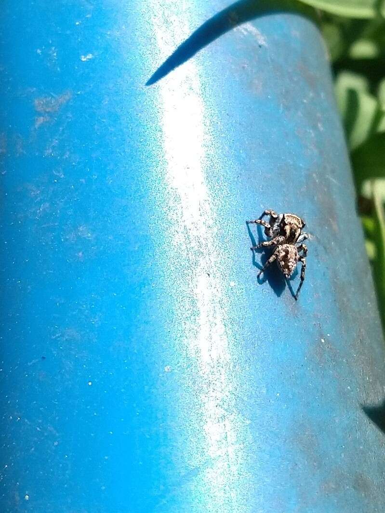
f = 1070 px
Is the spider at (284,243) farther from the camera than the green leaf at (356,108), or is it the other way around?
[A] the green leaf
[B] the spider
[A] the green leaf
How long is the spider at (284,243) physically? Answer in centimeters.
1.0 centimeters.
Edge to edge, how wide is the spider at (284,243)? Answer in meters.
0.006 meters.
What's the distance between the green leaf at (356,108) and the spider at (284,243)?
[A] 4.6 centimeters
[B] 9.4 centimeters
[A] 4.6 centimeters
